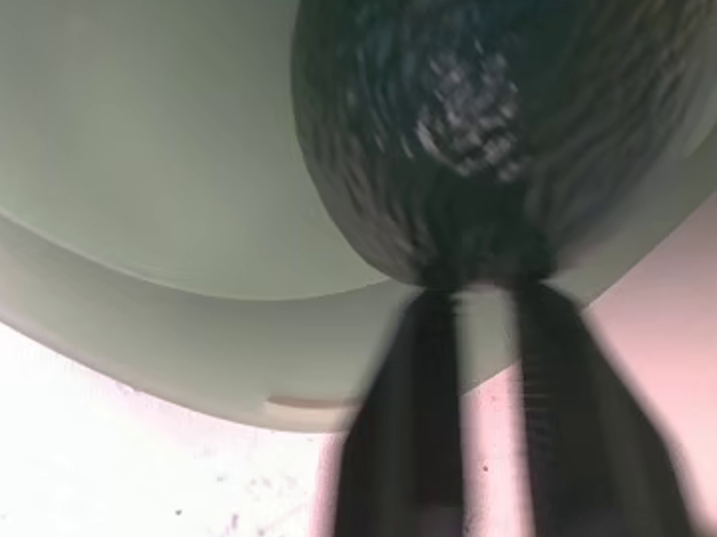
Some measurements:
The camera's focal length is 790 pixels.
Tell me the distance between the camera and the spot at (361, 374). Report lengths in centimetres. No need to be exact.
17 cm
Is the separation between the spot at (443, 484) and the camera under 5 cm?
nope
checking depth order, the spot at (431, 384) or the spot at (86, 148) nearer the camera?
the spot at (431, 384)
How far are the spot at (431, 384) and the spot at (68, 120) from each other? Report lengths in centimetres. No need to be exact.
8 cm
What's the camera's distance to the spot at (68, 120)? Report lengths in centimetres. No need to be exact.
14 cm
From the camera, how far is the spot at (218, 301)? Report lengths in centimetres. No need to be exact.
16 cm
